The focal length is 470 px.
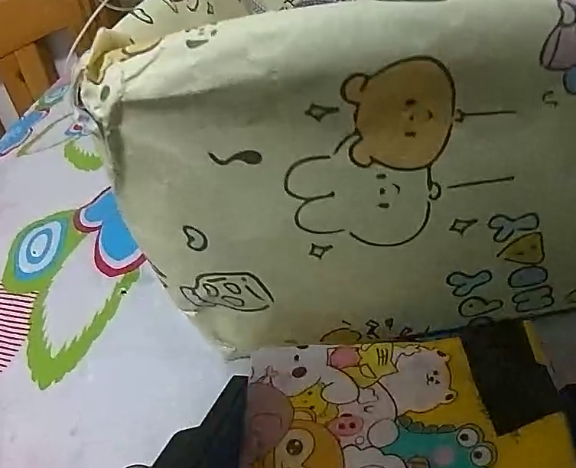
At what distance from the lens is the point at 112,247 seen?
20.0cm

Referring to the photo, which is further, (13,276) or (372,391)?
(13,276)

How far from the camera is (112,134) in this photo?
75 mm

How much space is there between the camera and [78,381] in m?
0.153

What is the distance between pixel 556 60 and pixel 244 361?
0.118 metres

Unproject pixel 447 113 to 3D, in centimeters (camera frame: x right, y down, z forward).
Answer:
(2.6, -2.1, 7.5)

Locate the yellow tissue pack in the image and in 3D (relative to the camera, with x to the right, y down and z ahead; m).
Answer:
[400, 452], at (0.022, 0.046, 0.089)

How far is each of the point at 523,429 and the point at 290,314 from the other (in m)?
0.061

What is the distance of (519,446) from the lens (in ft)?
0.266

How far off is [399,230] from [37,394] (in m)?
0.146

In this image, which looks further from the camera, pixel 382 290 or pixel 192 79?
pixel 382 290

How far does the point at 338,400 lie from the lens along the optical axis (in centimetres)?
10.2

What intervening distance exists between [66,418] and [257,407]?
83 mm

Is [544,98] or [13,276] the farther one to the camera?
[13,276]

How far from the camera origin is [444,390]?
0.096 m

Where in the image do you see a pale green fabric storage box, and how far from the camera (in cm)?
[446, 154], 8.1 cm

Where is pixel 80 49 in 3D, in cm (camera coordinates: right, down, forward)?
(-29.7, -24.9, 56.9)

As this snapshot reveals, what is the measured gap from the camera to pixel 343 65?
6.7 centimetres

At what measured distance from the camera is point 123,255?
19.5 centimetres
